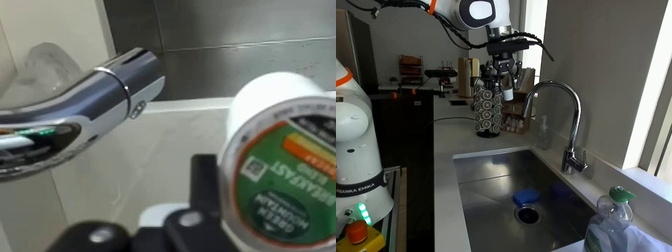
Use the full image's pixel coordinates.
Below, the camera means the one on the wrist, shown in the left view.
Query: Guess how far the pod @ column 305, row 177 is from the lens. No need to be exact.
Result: The distance from the camera to the pod @ column 305, row 177 is 15cm.
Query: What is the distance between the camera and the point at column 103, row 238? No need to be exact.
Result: The scene depth at the point at column 103, row 238 is 12cm.
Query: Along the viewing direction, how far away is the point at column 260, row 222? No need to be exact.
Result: Measured from the camera, the point at column 260, row 222 is 16cm away.
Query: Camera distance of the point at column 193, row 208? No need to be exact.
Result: The point at column 193, row 208 lies at roughly 13cm from the camera.
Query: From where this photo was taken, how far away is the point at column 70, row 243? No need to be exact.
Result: The distance between the lens and the point at column 70, row 243 is 11cm.
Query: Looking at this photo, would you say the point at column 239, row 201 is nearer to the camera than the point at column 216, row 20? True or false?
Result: true
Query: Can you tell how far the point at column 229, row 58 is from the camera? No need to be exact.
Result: The camera sees the point at column 229, row 58 at a depth of 68cm.
